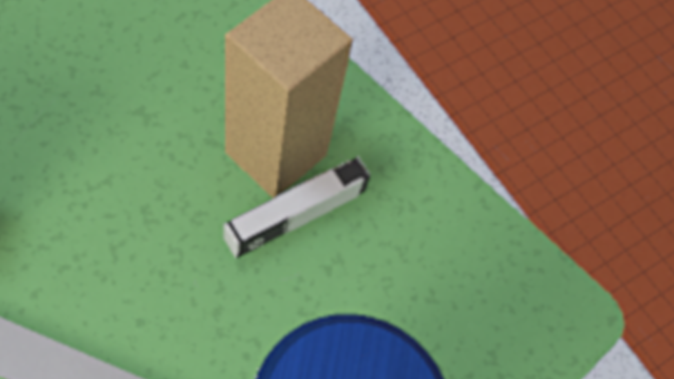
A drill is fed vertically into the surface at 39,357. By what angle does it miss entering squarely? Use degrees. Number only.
0
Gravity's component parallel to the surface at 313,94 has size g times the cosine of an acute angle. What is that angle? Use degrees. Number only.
0
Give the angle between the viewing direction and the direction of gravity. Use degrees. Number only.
28
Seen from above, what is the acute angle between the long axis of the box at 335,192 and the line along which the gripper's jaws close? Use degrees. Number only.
31
